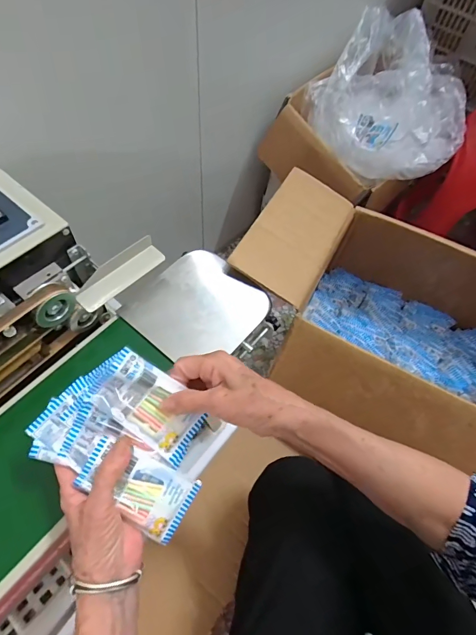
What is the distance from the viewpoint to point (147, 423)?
0.338 meters

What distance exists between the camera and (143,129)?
71.8cm

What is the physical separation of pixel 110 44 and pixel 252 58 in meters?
1.221

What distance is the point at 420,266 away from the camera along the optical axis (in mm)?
678

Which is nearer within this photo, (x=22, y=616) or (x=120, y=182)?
(x=22, y=616)

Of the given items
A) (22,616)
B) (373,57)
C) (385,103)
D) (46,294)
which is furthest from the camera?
(373,57)

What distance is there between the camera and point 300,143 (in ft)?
2.570

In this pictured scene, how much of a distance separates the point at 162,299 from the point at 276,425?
0.256 metres

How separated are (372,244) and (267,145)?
36.5 cm

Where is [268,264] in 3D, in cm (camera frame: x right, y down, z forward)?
(4.5, -7.8, 52.5)

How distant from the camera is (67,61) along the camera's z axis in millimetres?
661

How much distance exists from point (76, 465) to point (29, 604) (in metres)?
0.252

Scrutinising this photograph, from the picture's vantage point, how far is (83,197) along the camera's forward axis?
0.736m

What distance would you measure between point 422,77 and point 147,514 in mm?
970

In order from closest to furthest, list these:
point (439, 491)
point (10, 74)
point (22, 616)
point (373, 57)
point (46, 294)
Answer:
1. point (439, 491)
2. point (46, 294)
3. point (22, 616)
4. point (10, 74)
5. point (373, 57)

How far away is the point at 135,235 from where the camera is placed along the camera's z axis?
2.519 ft

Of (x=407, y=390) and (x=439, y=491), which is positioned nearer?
(x=439, y=491)

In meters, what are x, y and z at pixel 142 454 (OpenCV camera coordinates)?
(-0.090, 0.129, 0.344)

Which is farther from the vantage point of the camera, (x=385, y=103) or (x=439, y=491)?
(x=385, y=103)

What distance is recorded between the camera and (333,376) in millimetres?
500

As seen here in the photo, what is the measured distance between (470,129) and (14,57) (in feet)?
3.116

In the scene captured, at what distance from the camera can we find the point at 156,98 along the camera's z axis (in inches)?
27.46

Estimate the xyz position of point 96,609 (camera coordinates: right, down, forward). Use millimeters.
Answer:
(-114, 234, 294)
